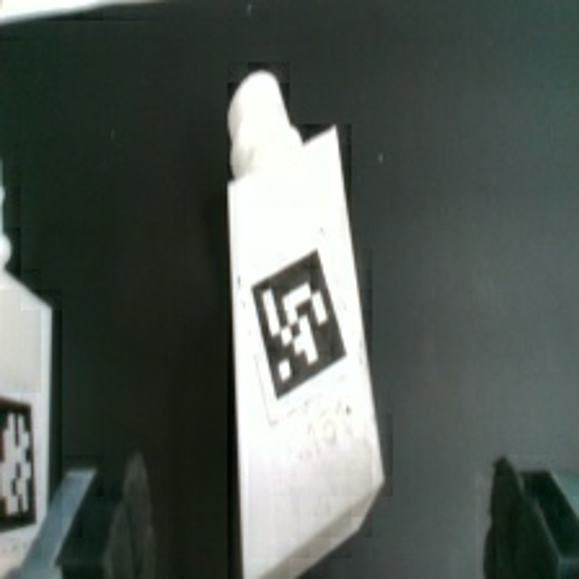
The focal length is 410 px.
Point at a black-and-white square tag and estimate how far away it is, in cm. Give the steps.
Pixel: (298, 321)
Opposite edges: (261, 333), (334, 315)
Size in the image = √((334 - 261)² + (333 - 315)²) = 75 px
Actual size ≈ 1.9 cm
Distance = focal length × actual size / size in the image = 410 × 1.9 / 75 = 10.4 cm
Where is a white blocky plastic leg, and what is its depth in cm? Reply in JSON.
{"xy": [308, 445], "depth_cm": 9.8}
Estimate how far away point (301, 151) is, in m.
0.122
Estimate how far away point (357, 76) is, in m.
0.180
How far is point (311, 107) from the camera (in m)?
0.174
